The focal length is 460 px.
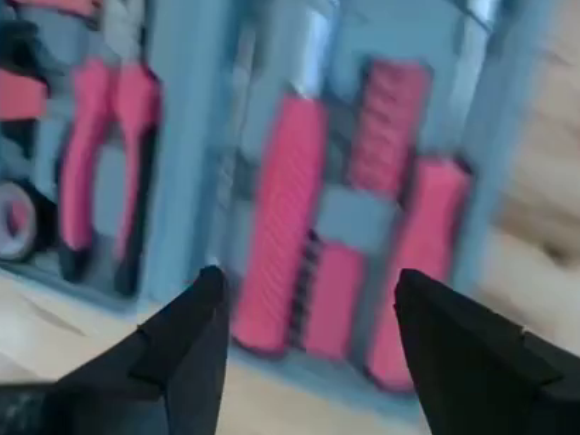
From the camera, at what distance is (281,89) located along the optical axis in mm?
189

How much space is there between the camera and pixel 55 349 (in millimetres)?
255

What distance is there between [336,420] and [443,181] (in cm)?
11.9

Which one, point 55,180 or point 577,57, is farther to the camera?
point 55,180

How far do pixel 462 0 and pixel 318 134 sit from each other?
0.073m

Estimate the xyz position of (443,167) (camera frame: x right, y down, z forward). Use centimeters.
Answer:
(5.7, -1.9, 17.2)

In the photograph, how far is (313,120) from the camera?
0.185 metres

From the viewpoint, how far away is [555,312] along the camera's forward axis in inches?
6.98

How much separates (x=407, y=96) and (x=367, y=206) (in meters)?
0.045

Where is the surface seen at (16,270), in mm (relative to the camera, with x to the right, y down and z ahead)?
(-144, 28, 236)

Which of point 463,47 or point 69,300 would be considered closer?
point 463,47

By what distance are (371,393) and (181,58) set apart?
0.166m

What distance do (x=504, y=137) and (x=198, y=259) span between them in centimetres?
13.6

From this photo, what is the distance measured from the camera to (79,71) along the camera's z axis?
0.685 ft

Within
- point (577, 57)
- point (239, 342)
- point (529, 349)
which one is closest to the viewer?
point (529, 349)

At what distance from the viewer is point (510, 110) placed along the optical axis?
172mm

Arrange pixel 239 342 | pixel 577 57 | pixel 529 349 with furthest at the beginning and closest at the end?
1. pixel 239 342
2. pixel 577 57
3. pixel 529 349

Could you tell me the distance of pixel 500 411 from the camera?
6.9cm

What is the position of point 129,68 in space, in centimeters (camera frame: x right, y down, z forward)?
(-7.1, -6.6, 20.1)

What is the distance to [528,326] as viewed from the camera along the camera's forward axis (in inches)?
7.12

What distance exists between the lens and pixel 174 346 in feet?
0.219

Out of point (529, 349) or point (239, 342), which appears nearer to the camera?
point (529, 349)

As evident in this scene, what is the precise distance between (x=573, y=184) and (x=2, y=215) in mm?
260
